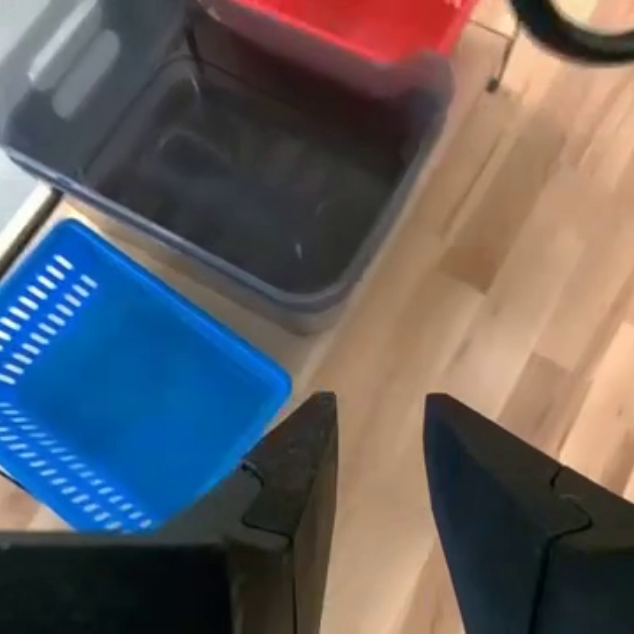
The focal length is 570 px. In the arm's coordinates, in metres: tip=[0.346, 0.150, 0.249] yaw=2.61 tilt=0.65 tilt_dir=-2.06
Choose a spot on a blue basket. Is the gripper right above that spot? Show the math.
Blue basket: pixel (106, 390)
Where the gripper would land: (368, 475)
Gap right in the picture ≈ -0.154 m
Gap up in the picture ≈ 0.047 m
Picture right, in the arm's axes = (cos(yaw), sin(yaw)) = (cos(2.61), sin(2.61)) = (-0.862, 0.507)
Picture up, in the arm's axes = (-sin(yaw), cos(yaw)) = (-0.507, -0.862)
Move = gap right × picture right + gap up × picture up = -0.154 × (-0.862, 0.507) + 0.047 × (-0.507, -0.862) = (0.109, -0.119) m
New position = tip + move = (0.346, 0.150) + (0.109, -0.119) = (0.455, 0.031) m
Length of the move = √(0.109² + (-0.119)²) = 0.161 m
Lined up (within 0.02 m)? 0.161 ≥ 0.02, so no
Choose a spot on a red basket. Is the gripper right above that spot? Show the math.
Red basket: pixel (388, 36)
Where the gripper would land: (368, 475)
Gap right in the picture ≈ 0.018 m
Gap up in the picture ≈ 0.302 m
Picture right, in the arm's axes = (cos(yaw), sin(yaw)) = (cos(2.61), sin(2.61)) = (-0.862, 0.507)
Picture up, in the arm's axes = (-sin(yaw), cos(yaw)) = (-0.507, -0.862)
Move = gap right × picture right + gap up × picture up = 0.018 × (-0.862, 0.507) + 0.302 × (-0.507, -0.862) = (-0.169, -0.251) m
New position = tip + move = (0.346, 0.150) + (-0.169, -0.251) = (0.177, -0.101) m
Length of the move = √((-0.169)² + (-0.251)²) = 0.303 m
Lined up (within 0.02 m)? 0.303 ≥ 0.02, so no
